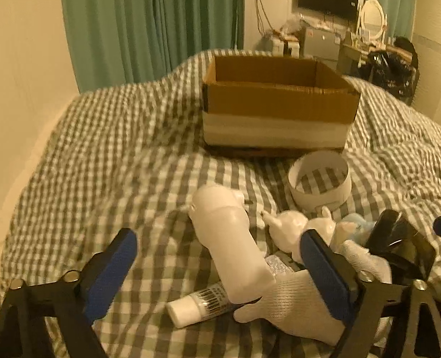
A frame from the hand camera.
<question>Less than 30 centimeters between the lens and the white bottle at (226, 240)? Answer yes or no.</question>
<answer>Yes</answer>
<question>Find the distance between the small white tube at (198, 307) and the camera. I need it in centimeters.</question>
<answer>12.2 centimeters</answer>
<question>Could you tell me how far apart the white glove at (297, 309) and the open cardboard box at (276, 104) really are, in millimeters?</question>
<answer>233 millimeters</answer>
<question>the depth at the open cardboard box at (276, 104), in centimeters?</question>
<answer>26.3 centimeters</answer>
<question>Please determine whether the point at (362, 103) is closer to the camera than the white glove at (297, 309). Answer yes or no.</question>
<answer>No</answer>
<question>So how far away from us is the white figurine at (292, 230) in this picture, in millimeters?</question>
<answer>180 millimeters</answer>
